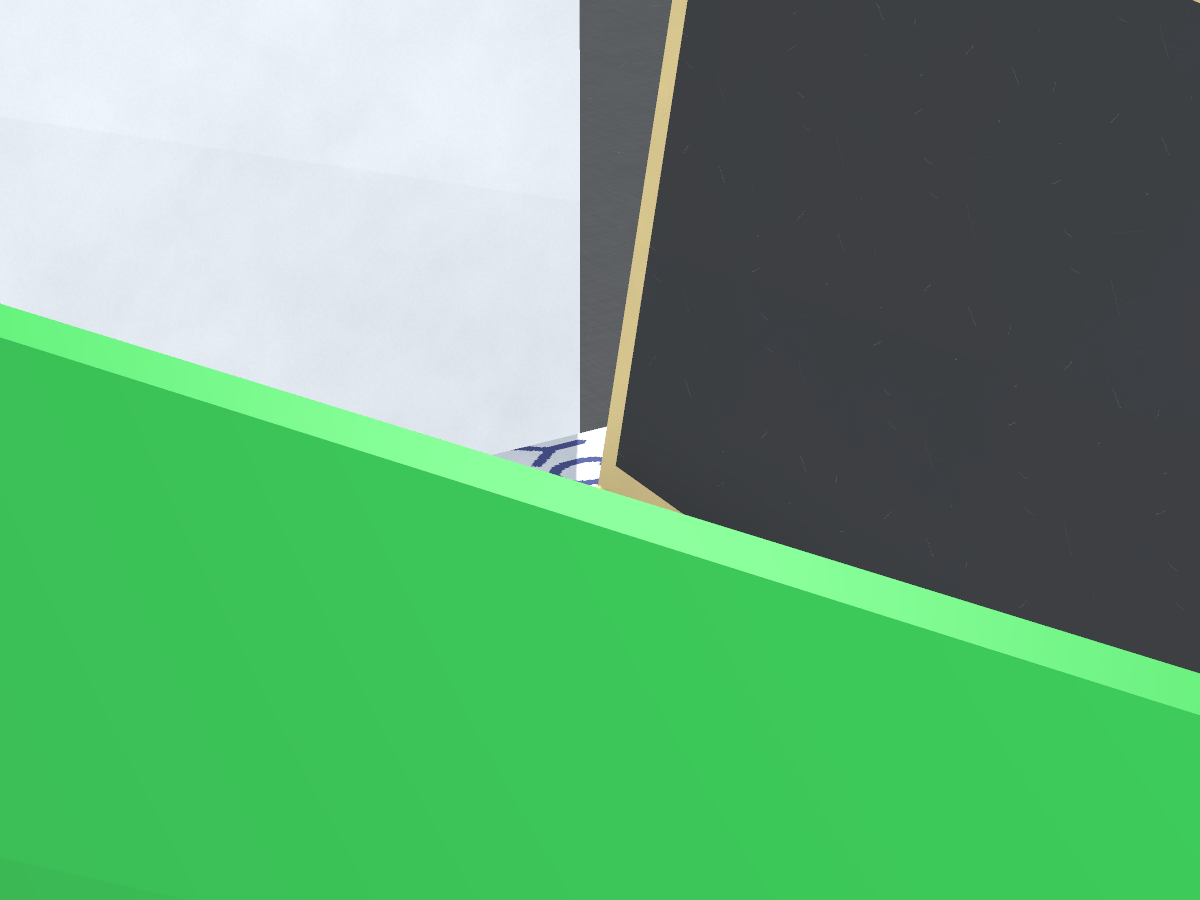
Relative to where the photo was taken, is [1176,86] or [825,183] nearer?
[1176,86]

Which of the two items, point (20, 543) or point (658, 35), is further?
point (658, 35)

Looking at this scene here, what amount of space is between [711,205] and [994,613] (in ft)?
1.714

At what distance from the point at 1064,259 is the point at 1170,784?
0.408 meters

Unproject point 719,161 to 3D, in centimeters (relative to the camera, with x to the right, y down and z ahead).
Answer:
(3.4, -8.1, 113.8)

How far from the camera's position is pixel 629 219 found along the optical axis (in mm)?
4226

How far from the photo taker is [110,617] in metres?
0.744

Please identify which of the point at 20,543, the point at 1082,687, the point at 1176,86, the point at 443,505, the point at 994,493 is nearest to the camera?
the point at 1082,687

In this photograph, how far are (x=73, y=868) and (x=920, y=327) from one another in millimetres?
354

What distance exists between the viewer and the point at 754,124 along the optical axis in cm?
112.2

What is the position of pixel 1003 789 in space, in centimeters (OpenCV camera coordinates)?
(6.2, 5.3, 62.5)

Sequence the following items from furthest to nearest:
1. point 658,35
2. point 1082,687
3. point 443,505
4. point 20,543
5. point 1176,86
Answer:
point 658,35
point 1176,86
point 20,543
point 443,505
point 1082,687

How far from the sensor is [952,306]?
104.2 centimetres

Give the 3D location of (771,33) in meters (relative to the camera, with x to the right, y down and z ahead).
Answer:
(0.047, -0.115, 1.113)

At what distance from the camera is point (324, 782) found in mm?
722

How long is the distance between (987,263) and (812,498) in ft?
0.342

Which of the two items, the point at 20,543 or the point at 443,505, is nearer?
the point at 443,505

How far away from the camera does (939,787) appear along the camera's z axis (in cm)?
63.3

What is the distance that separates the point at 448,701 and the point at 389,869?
0.132 ft

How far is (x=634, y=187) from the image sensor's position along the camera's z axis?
4.320 metres

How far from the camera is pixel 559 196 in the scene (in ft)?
4.224

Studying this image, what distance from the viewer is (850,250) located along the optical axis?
1082 mm

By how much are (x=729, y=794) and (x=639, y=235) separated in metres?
0.531
